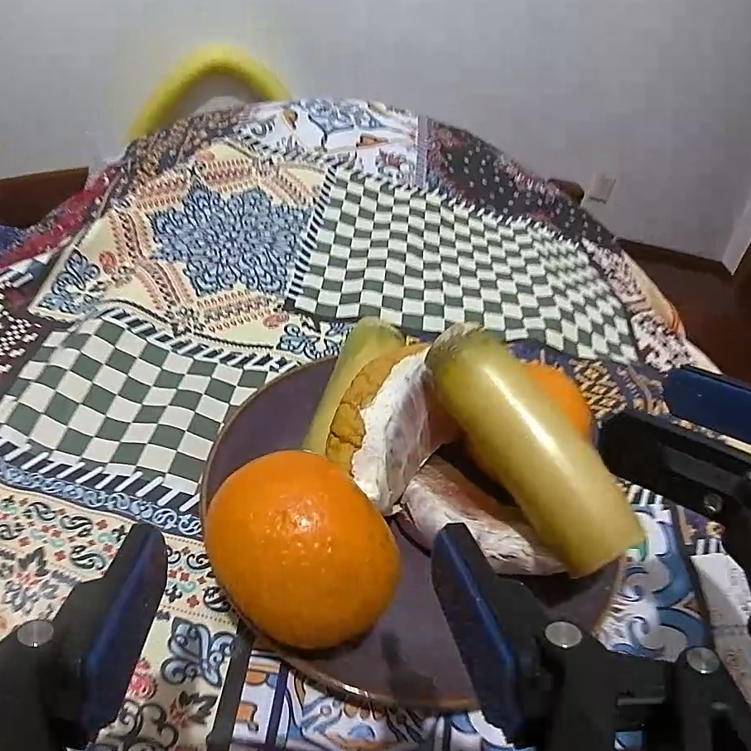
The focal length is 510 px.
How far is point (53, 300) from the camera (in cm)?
30.4
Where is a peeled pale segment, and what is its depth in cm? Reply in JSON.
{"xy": [440, 495], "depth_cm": 20.6}
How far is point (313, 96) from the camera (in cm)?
116.9
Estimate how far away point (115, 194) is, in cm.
46.0
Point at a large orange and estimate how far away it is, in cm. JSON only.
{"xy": [302, 551], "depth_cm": 13.9}
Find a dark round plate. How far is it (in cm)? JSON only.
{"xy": [408, 663], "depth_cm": 16.7}
